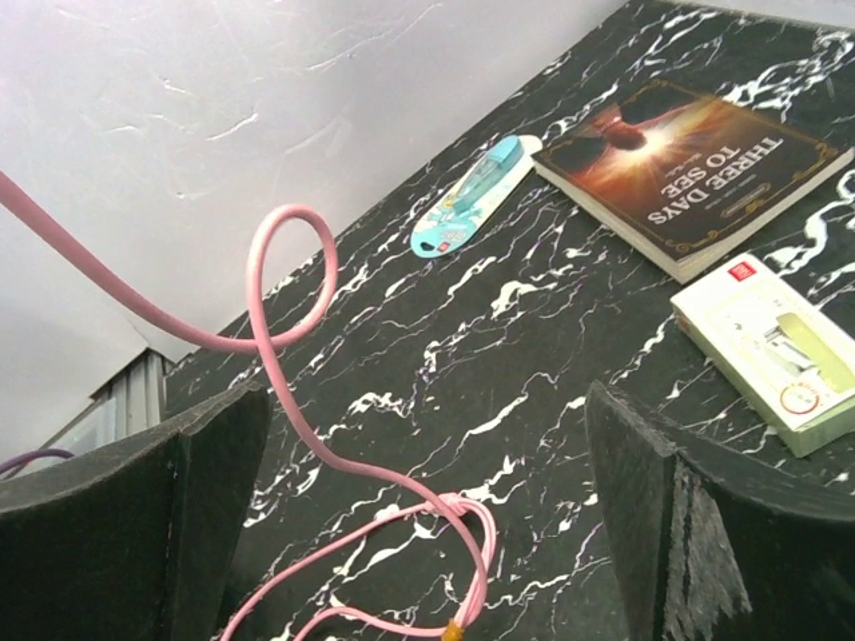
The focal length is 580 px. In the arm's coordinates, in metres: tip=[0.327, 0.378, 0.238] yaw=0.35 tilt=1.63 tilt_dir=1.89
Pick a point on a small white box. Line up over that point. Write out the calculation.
Small white box: at (812, 381)
Spot straight below the gripper: (644, 624)
Error right in the image ≈ 0.116 m
Error up in the image ≈ 0.085 m
Image right, in the arm's axes = (cos(yaw), sin(yaw)) = (cos(0.35), sin(0.35)) = (0.939, 0.343)
Image up, in the arm's axes = (-sin(yaw), cos(yaw)) = (-0.343, 0.939)
Move = error right · image right + error up · image up = 0.116 · (0.939, 0.343) + 0.085 · (-0.343, 0.939) = (0.080, 0.120) m
New position = tip + move = (0.327, 0.378) + (0.080, 0.120) = (0.407, 0.498) m
Distance to move = √(0.080² + 0.120²) = 0.144 m
Lined up before the move (within 0.02 m)? 0.144 ≥ 0.02, so no
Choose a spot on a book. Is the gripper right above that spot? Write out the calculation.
Book: at (679, 166)
Spot straight below the gripper: (644, 624)
Error right in the image ≈ 0.110 m
Error up in the image ≈ 0.310 m
Image right, in the arm's axes = (cos(yaw), sin(yaw)) = (cos(0.35), sin(0.35)) = (0.939, 0.343)
Image up, in the arm's axes = (-sin(yaw), cos(yaw)) = (-0.343, 0.939)
Move = error right · image right + error up · image up = 0.110 · (0.939, 0.343) + 0.310 · (-0.343, 0.939) = (-0.003, 0.329) m
New position = tip + move = (0.327, 0.378) + (-0.003, 0.329) = (0.324, 0.707) m
Distance to move = √((-0.003)² + 0.329²) = 0.329 m
Lined up (within 0.02 m)? 0.329 ≥ 0.02, so no
